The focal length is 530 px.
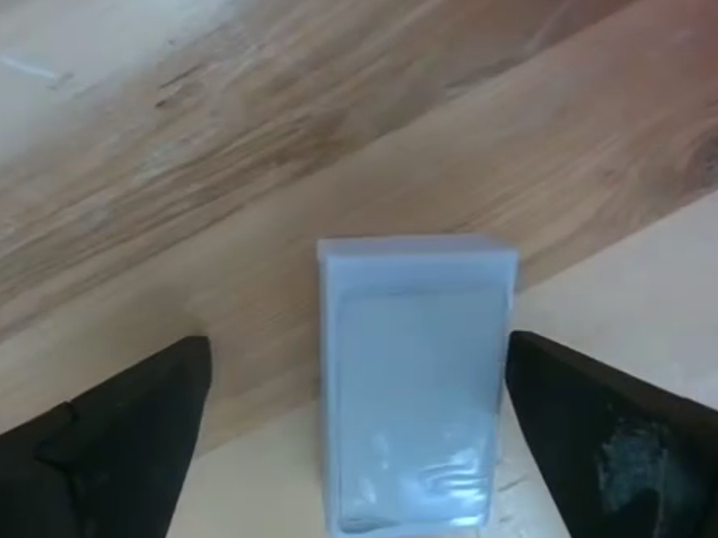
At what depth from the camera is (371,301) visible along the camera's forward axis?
89 mm

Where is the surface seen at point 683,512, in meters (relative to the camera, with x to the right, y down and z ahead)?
(0.039, 0.030, 0.066)

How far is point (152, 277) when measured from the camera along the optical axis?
9.6 centimetres

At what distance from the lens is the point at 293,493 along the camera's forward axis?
11.7 centimetres

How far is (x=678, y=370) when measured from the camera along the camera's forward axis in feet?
0.403

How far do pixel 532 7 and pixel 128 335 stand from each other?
0.095 m

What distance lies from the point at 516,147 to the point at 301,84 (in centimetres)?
4.1

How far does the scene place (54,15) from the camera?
0.262ft

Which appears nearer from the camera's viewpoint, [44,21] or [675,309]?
[44,21]

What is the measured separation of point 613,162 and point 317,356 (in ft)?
0.225

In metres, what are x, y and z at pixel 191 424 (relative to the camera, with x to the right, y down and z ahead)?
(-0.030, 0.028, 0.093)

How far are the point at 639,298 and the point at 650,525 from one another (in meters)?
0.055

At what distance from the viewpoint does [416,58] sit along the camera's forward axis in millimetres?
92

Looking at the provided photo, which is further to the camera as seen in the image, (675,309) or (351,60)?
(675,309)

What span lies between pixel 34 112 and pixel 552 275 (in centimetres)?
10.1

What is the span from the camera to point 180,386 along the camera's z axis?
8.6 centimetres

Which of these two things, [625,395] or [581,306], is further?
[581,306]

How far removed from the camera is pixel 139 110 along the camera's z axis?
0.284 feet

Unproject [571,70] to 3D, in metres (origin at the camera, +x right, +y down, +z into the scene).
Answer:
(0.038, -0.036, 0.097)

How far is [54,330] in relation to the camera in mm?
96

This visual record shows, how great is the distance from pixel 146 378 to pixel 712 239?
113 millimetres
